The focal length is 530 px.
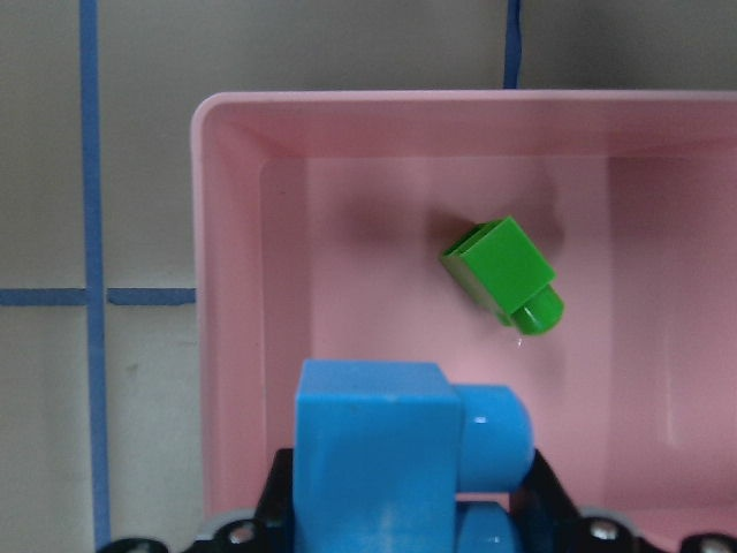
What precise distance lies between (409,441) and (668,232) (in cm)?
27.8

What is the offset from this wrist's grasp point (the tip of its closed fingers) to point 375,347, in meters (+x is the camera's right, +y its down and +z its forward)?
(-0.010, -0.016, 0.162)

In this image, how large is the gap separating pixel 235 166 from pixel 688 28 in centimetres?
28.2

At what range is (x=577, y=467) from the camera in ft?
1.094

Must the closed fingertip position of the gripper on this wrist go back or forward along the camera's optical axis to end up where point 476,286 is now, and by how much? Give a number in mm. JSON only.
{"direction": "forward", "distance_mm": 120}

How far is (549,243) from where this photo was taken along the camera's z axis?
324 mm

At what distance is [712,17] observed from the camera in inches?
12.67

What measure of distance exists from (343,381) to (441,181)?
214 millimetres

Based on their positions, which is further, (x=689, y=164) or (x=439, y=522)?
(x=689, y=164)

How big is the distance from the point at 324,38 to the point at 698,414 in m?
0.326

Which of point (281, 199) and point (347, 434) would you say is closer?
point (347, 434)

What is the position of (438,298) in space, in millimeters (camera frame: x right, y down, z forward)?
(40, 12, 323)

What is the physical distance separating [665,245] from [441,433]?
27.0 cm

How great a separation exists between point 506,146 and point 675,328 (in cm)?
15.8

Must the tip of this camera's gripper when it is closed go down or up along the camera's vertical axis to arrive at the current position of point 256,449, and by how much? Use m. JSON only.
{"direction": "down", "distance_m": 0.040}

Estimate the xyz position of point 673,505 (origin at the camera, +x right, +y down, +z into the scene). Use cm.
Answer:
(19.1, 14.4, 33.7)

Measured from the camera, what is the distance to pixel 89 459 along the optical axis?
32.4 centimetres

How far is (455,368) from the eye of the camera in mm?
326

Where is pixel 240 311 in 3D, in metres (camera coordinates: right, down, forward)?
(-0.066, 0.017, 0.268)

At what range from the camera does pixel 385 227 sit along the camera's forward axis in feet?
1.045

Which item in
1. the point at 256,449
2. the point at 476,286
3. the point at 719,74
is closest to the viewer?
the point at 476,286

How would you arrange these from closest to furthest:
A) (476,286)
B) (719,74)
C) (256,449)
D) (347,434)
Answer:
1. (347,434)
2. (476,286)
3. (256,449)
4. (719,74)

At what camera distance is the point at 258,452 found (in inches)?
12.18

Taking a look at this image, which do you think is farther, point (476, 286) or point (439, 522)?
point (476, 286)

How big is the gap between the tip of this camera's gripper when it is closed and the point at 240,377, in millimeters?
134

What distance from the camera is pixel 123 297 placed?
0.318 m

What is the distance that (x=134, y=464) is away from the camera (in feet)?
1.067
